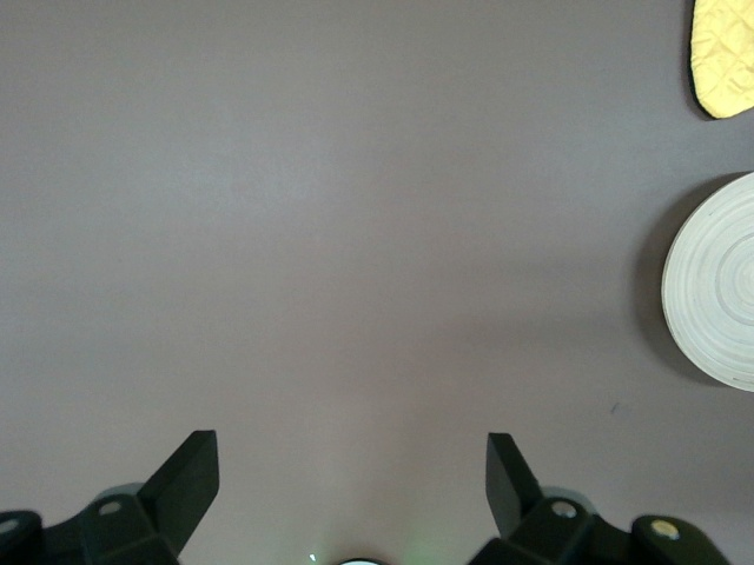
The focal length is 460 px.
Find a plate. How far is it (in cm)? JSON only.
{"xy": [708, 277], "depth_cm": 61.4}
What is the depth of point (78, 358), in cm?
68.1
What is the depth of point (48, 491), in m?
0.718
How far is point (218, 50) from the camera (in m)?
0.602
